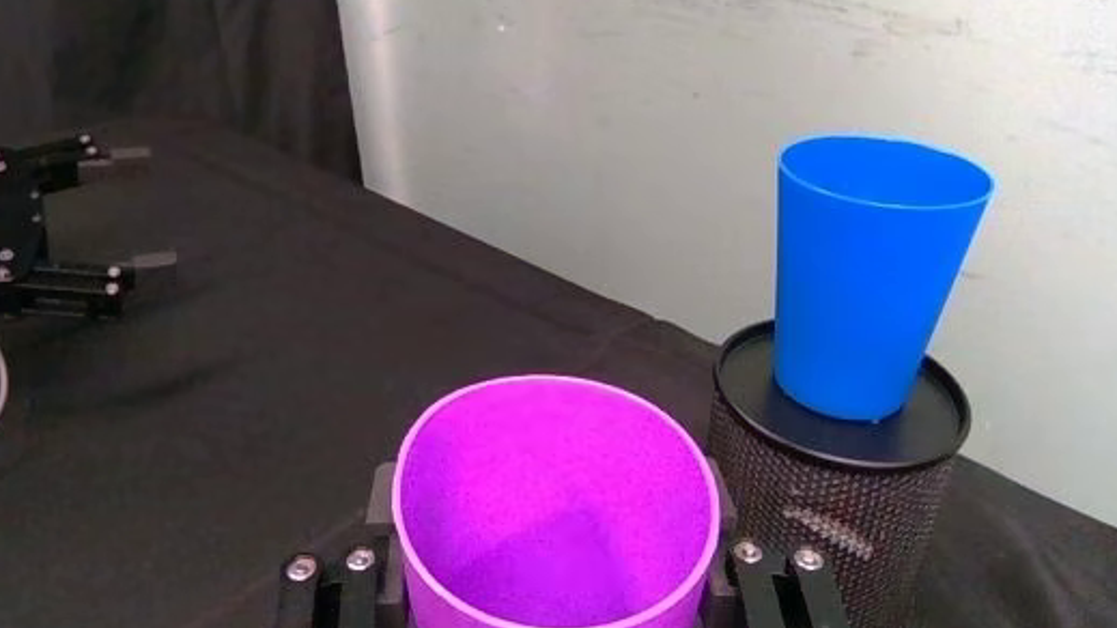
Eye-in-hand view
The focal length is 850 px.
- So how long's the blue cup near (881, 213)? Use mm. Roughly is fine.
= 96
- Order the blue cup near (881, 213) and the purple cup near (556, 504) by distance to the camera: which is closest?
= purple cup
